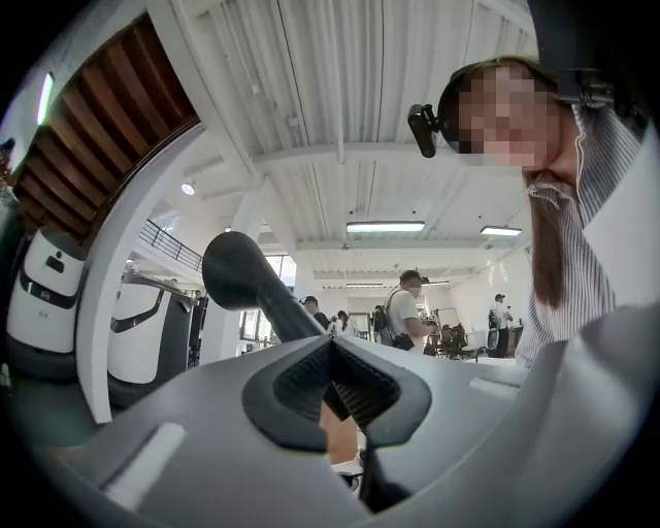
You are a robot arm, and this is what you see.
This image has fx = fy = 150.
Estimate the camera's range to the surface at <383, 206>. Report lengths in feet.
Around 8 feet.

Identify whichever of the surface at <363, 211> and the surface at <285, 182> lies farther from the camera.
The surface at <363, 211>.

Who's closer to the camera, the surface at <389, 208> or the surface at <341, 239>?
The surface at <389, 208>.

